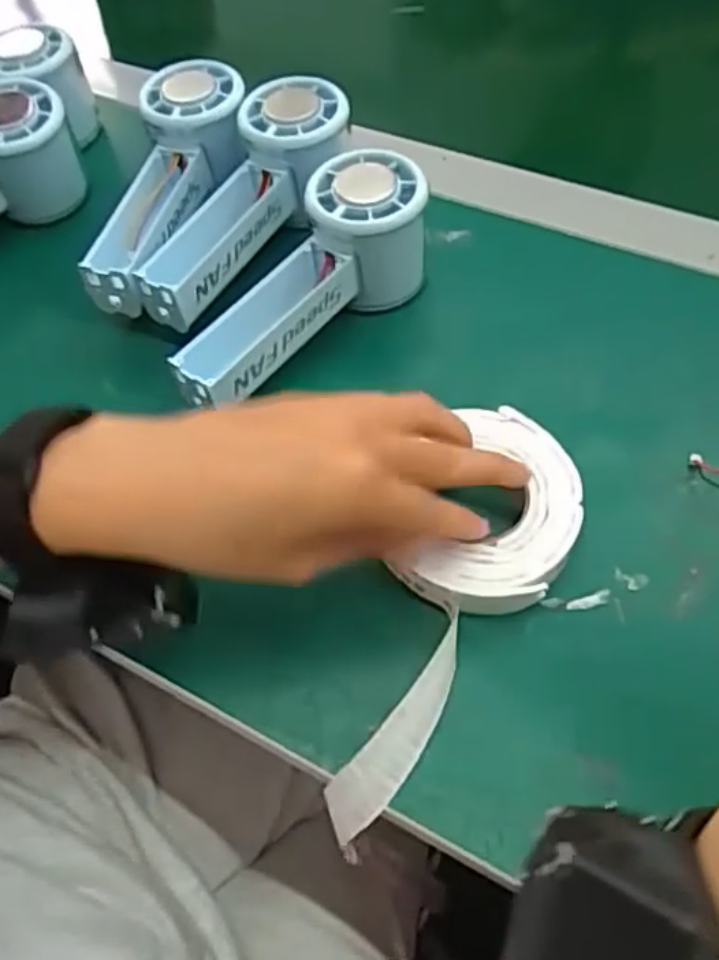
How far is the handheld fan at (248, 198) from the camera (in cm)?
41.5
